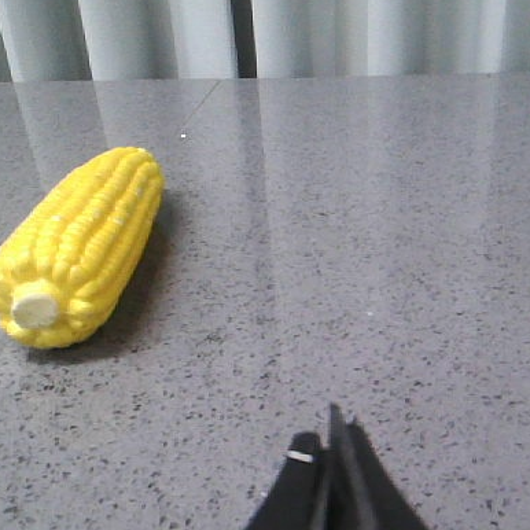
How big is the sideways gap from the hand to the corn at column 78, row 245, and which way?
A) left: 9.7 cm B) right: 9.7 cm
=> A)
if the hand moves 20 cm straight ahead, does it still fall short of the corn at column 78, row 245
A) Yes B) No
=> B)
